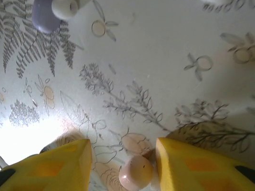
Query: You're trying to reach the lavender earbud seen at (44,14). Move left or right? Tell me briefly.
Result: Hmm, left.
Query: Calculate the end-effector-frame translation, excluding approach, that aligns the gripper with the pink earbud seen at (135,172). Answer in a sentence.
Result: 5 millimetres to the right and 7 millimetres down should do it.
Query: Up or down, and how much, to bring the fingers in line with the lavender earbud seen at (44,14) in the wrist camera picture? Tell me briefly.
Result: 61 millimetres up relative to the gripper axis.
